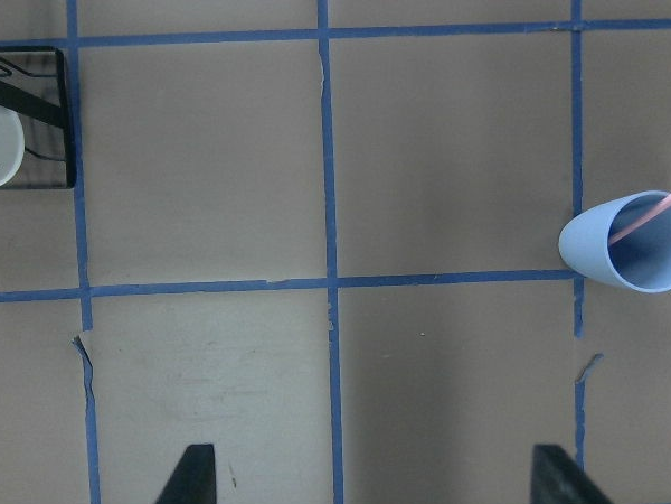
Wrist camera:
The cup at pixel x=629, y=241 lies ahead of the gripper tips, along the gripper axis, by 33cm.
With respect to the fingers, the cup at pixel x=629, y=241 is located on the right.
